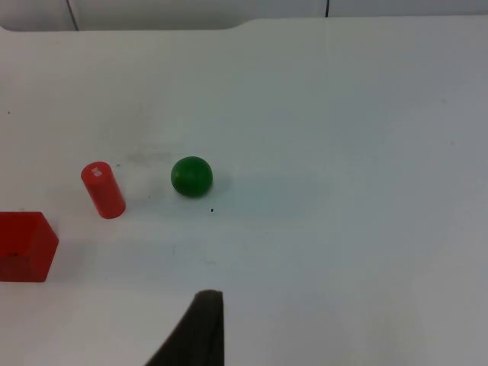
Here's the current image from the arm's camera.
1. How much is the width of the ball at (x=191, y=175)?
To fit around the ball at (x=191, y=175), the fingers should spread 1.7 inches.
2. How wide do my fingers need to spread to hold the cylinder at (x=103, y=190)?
The real width of the cylinder at (x=103, y=190) is roughly 1.1 inches.
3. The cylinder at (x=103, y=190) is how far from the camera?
Relative to the camera, the cylinder at (x=103, y=190) sits at a depth of 17.7 inches.
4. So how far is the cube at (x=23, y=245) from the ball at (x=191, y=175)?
The vector from the cube at (x=23, y=245) to the ball at (x=191, y=175) has a length of 6.5 inches.
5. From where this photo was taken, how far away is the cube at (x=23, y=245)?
The cube at (x=23, y=245) lies at roughly 16.1 inches from the camera.
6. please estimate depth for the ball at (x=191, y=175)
In camera coordinates, the ball at (x=191, y=175) has a depth of 18.6 inches.
